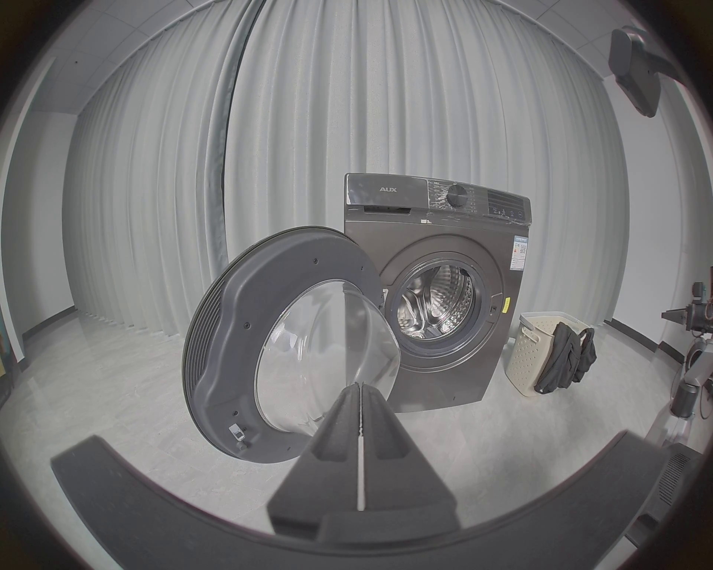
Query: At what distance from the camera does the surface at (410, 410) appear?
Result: About 675 millimetres
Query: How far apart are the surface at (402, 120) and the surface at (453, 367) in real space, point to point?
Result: About 1164 millimetres
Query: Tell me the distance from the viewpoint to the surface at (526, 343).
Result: About 704 millimetres
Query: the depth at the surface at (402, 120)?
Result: About 792 millimetres
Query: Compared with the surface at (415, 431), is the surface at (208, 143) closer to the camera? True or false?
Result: False
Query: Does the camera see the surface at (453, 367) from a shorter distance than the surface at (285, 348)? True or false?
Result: False
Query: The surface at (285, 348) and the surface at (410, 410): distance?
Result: About 686 millimetres
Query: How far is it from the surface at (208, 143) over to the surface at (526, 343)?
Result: About 1870 millimetres
